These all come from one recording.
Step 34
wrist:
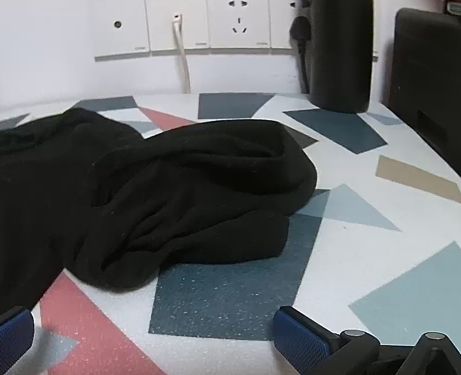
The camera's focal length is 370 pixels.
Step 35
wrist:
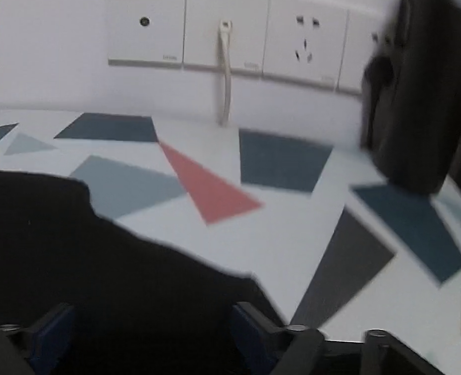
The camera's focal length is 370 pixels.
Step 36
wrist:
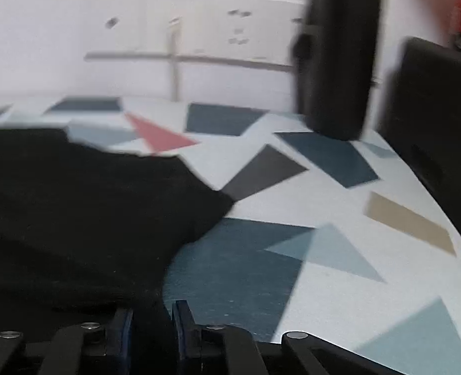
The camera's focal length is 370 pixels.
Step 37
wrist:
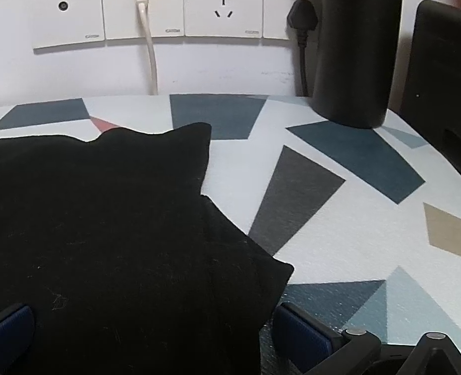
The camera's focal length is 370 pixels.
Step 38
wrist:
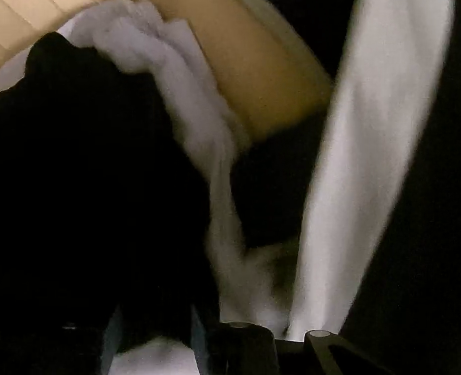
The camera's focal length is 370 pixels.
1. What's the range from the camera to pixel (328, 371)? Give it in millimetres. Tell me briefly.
Approximately 69 millimetres.
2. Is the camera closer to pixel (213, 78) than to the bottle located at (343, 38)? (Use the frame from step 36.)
no
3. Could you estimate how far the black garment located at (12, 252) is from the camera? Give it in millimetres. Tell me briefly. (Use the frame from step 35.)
172 millimetres.
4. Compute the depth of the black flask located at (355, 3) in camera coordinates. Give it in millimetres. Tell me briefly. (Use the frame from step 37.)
It's roughly 274 millimetres from the lens.
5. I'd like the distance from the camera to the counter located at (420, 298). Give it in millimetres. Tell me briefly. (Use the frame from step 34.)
Close to 163 millimetres.
